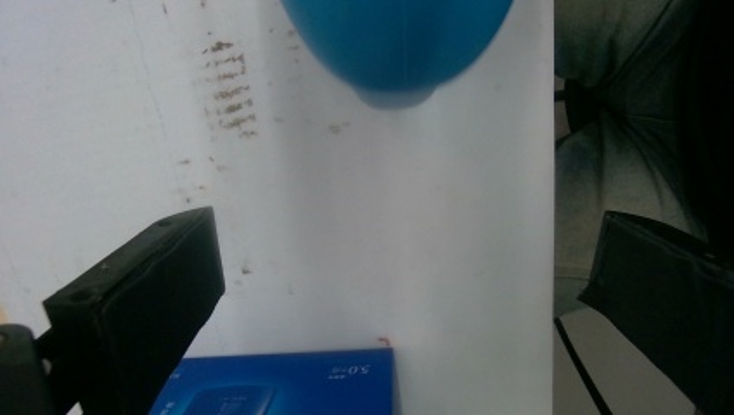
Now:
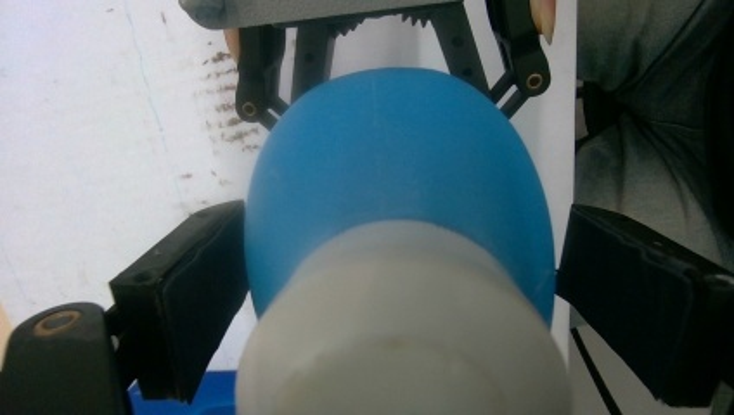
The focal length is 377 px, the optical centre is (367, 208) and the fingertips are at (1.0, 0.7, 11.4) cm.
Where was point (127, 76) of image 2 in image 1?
[128, 65]
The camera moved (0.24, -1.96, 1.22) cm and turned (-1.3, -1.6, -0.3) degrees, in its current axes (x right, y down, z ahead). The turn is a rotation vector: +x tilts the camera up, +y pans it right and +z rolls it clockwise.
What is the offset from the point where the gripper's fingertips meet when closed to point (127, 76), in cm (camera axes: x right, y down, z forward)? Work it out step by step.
Same point in image 1: (128, 65)
Lens distortion: small
Corrected for the turn = (128, 65) rotated by (1.3, 1.6, 0.3) degrees = (141, 56)
Disparity in y = 56 − 76 = -20 px
Pixels from centre = 56 − 208 = -152 px
Depth = (focal length × move down − pixels from centre × move ahead) ÷ disparity = (377 × (-1.96) − (-152) × 1.22) ÷ (-20) = (-738.92 − (-185.44)) ÷ (-20) = -553.48 ÷ (-20) = 27.7 cm
Right of the camera ≈ -17.8 cm
Down from the camera ≈ -9.8 cm
From the fingertips = (right, down, depth) − fingertips = (-17.8, -9.8, 27.7) − (1.0, 0.7, 11.4) = (-18.8, -10.5, 16.3) cm
Would closing now pinch that exact spot? no
